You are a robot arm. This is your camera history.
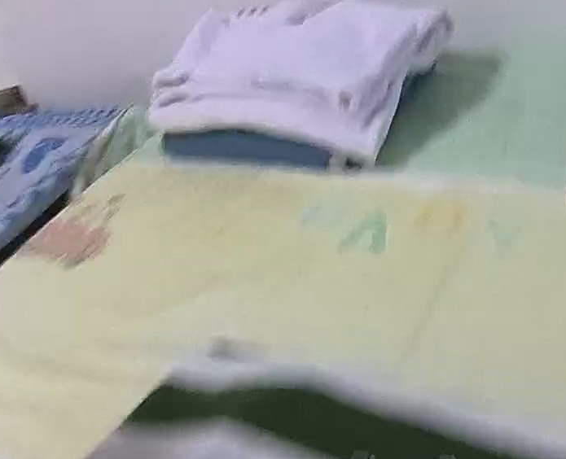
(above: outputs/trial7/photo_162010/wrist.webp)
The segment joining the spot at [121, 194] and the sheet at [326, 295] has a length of 0.293 m.
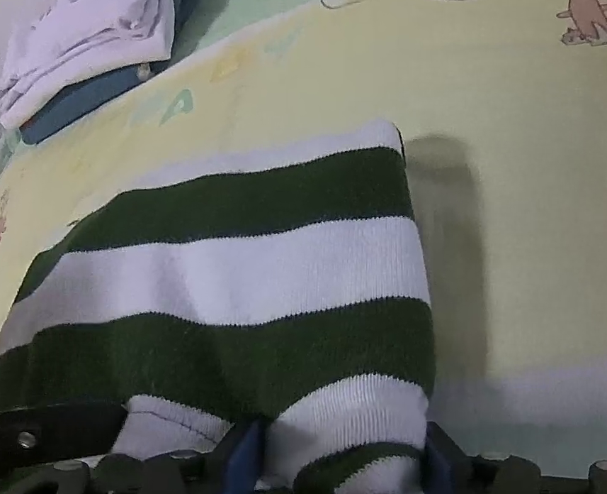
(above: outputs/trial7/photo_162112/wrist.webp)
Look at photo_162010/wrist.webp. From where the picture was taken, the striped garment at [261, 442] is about 0.207 m away.
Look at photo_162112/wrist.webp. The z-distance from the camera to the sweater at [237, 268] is 0.181 m.
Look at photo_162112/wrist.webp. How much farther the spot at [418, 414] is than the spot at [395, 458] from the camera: 0.022 m.
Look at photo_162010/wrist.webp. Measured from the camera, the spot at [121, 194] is 0.580 m away.
